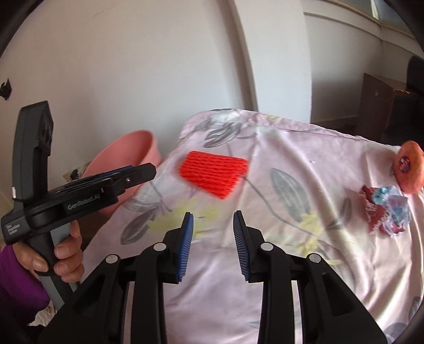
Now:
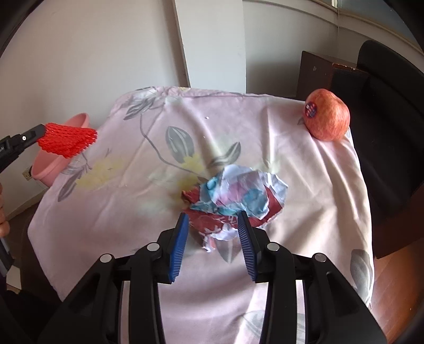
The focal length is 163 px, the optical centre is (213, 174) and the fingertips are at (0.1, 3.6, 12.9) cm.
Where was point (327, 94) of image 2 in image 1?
[418, 149]
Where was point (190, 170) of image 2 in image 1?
[310, 232]
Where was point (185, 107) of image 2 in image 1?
[286, 144]
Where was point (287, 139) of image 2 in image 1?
[386, 195]
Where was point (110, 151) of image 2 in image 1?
[196, 190]
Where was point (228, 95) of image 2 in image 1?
[327, 133]
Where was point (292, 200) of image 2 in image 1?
[388, 261]
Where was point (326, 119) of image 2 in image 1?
[416, 176]
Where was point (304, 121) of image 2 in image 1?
[395, 173]
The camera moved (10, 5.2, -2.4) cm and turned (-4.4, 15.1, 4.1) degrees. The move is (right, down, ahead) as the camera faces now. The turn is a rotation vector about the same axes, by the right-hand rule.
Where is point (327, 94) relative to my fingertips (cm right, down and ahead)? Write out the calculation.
In image 1: (418, 149)
Lens distortion: too large to triangulate
Depth ≈ 17.5 cm
Right of the camera ≈ 17.0 cm
Down from the camera ≈ -11.8 cm
Offset = (right, down, depth) − fingertips = (17.0, -11.8, 17.5) − (0.1, 3.6, 12.9) = (16.9, -15.4, 4.6) cm
Would the fingertips close on that exact spot? no
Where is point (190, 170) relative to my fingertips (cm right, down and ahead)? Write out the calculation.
In image 1: (310, 232)
Lens distortion: too large to triangulate
Depth ≈ 20.8 cm
Right of the camera = (x − centre x) × depth ÷ focal length = (190 − 213) × 20.8 ÷ 163 = -2.9 cm
Down from the camera = (y − centre y) × depth ÷ focal length = (170 − 174) × 20.8 ÷ 163 = -0.5 cm
Offset = (right, down, depth) − fingertips = (-2.9, -0.5, 20.8) − (0.1, 3.6, 12.9) = (-3.0, -4.1, 7.9) cm
Would the fingertips close on that exact spot? no
